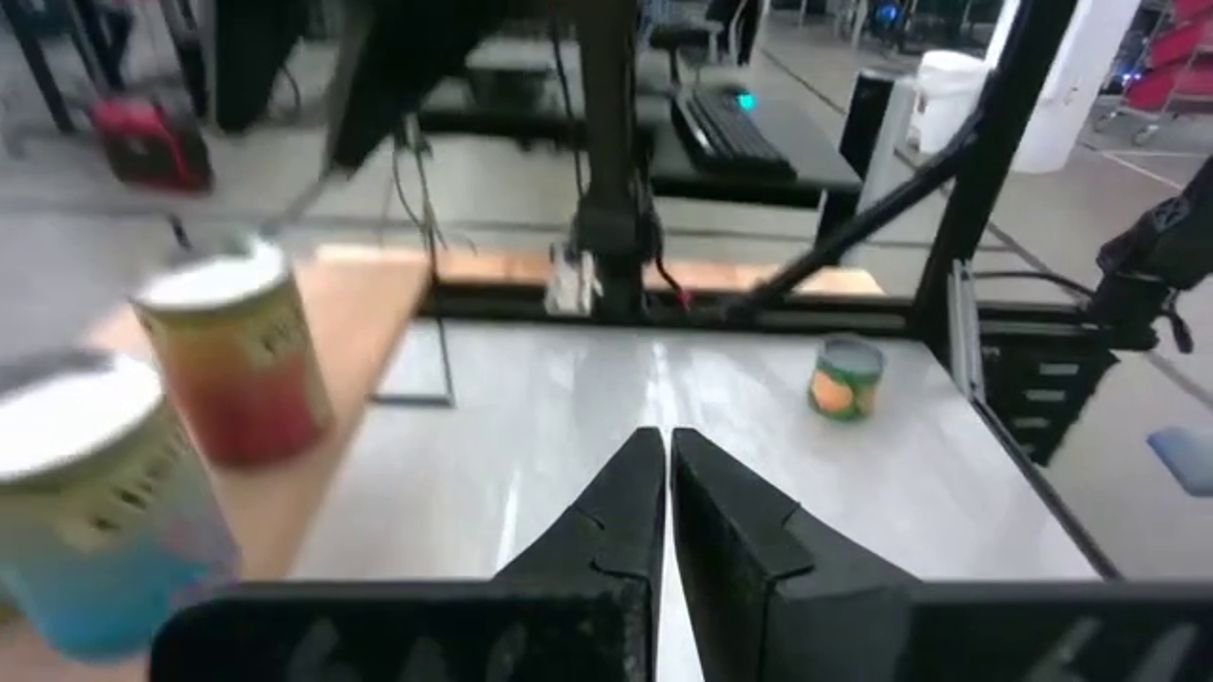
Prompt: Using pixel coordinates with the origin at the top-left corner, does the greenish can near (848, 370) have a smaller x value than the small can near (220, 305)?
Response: No

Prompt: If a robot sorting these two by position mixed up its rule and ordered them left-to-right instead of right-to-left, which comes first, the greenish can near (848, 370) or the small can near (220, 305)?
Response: The small can

